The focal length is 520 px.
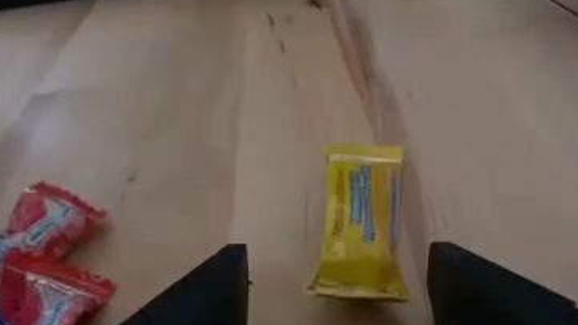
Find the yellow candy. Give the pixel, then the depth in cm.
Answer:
(360, 223), 11.7 cm

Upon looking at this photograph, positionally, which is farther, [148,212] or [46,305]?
[148,212]

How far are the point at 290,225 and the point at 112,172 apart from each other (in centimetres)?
6.6

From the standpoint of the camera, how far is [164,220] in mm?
146

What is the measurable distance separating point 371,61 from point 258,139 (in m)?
0.062

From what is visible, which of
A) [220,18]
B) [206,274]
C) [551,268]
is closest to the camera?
[206,274]

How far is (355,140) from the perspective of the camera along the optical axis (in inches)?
6.46

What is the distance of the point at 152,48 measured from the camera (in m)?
0.242

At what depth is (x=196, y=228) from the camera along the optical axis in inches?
5.57

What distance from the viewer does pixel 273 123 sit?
0.178 meters

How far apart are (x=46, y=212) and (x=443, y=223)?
0.348ft

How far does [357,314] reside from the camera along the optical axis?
113 millimetres

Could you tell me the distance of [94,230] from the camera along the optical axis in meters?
0.145

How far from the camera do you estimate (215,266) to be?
0.301 ft

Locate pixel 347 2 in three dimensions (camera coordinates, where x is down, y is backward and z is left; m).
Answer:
(-0.078, -0.254, -0.029)

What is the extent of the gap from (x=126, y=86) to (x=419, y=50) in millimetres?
120

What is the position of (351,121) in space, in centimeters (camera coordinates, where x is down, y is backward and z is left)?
(-1.3, -17.3, -2.1)

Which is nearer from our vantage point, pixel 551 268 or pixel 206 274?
pixel 206 274
